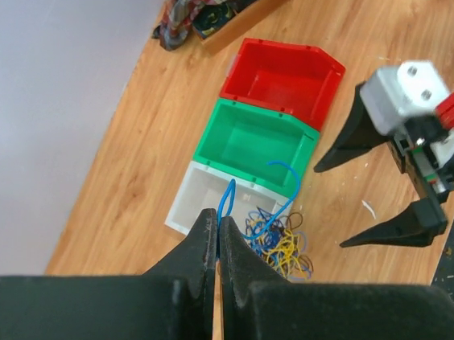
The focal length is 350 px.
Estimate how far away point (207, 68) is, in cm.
74.0
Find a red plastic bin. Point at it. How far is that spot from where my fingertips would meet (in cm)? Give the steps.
Where the fingertips would meet: at (218, 218), depth ~ 14.9 cm
Red plastic bin: at (283, 79), depth ~ 65.6 cm
Forward = object depth - fingertip depth = 65.6 - 14.9 = 50.7 cm
Right of the fingertips ~ 12.1 cm
Down from the fingertips ~ -19.9 cm
Distance = sqrt(forward**2 + right**2 + down**2) = sqrt(50.7**2 + 12.1**2 + (-19.9)**2) = 55.8 cm
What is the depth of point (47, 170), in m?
0.721
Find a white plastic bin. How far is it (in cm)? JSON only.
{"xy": [205, 181], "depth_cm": 64.8}
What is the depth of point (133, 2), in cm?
77.0
